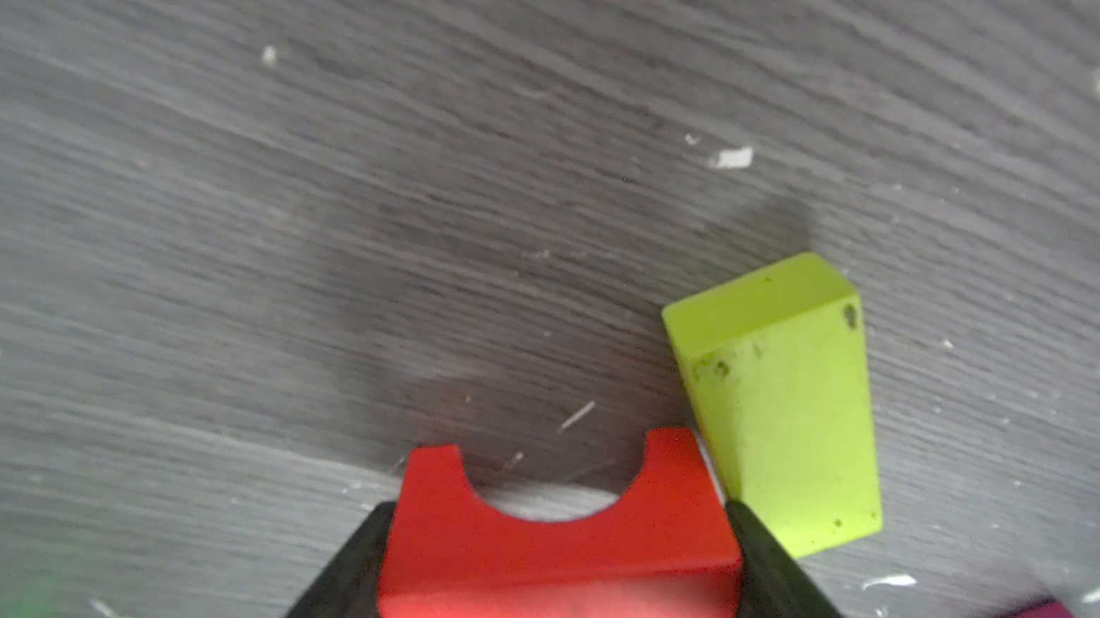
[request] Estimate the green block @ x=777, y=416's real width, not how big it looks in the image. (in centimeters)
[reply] roughly 3.0 centimeters
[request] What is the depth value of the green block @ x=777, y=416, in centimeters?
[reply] Roughly 8.2 centimeters from the viewpoint.
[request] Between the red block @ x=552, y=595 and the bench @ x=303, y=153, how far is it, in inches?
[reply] 3.0 inches or so.
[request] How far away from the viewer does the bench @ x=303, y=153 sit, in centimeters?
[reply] The depth is 7.3 centimeters.
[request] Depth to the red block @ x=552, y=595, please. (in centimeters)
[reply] 7.6 centimeters from the camera.
